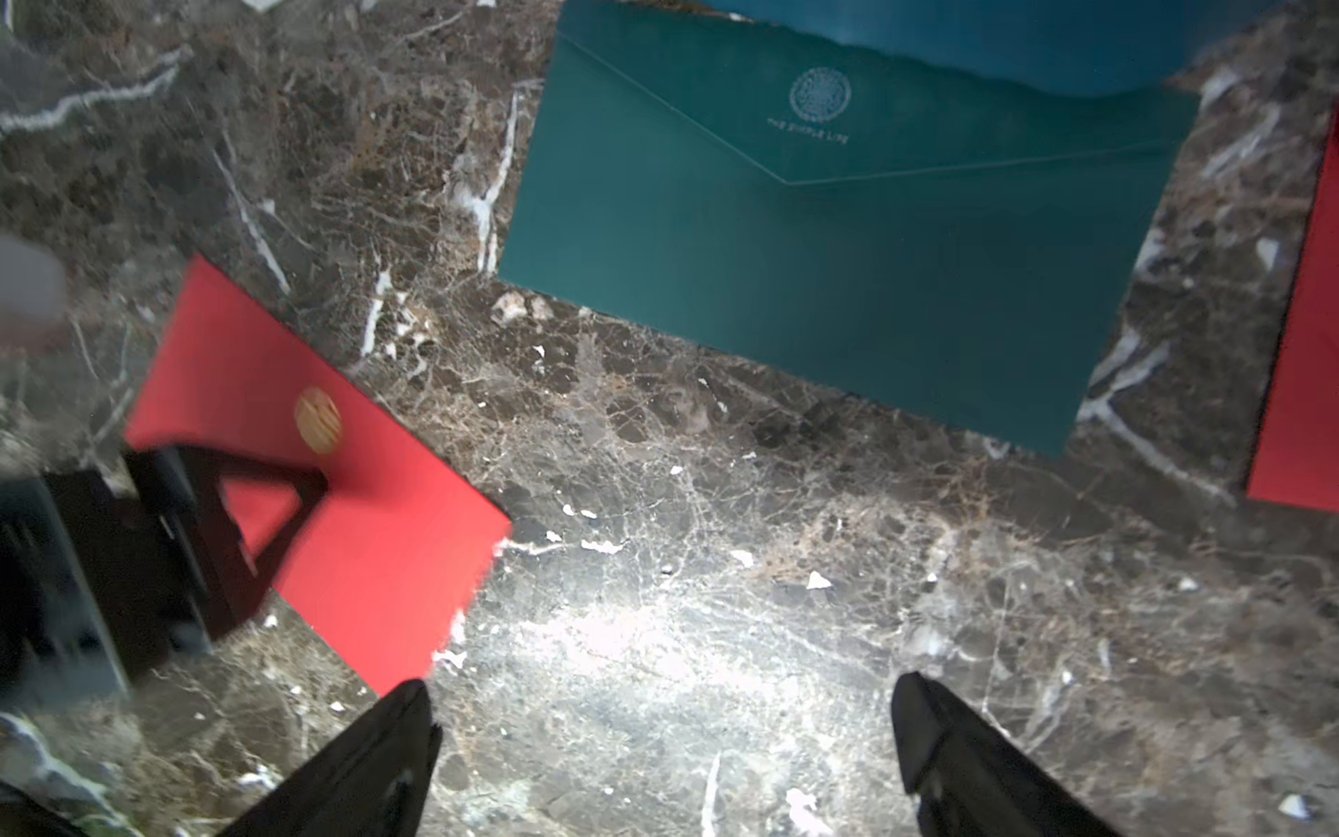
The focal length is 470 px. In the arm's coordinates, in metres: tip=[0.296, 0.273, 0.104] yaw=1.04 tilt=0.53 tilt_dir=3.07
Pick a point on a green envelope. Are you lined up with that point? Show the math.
Green envelope: pixel (869, 253)
Spot straight below the gripper: (724, 570)
Error right in the image ~ 0.051 m
Error up in the image ~ 0.110 m
Image right, in the arm's axes = (cos(yaw), sin(yaw)) = (cos(1.04), sin(1.04)) = (0.506, 0.862)
Image up, in the arm's axes = (-sin(yaw), cos(yaw)) = (-0.862, 0.506)
Move = error right * image right + error up * image up = 0.051 * (0.506, 0.862) + 0.110 * (-0.862, 0.506) = (-0.069, 0.100) m
Target = tip + move = (0.296, 0.273) + (-0.069, 0.100) = (0.227, 0.373) m
Distance to move = sqrt((-0.069)**2 + 0.100**2) = 0.121 m
Lined up (within 0.02 m)? 0.121 >= 0.02, so no
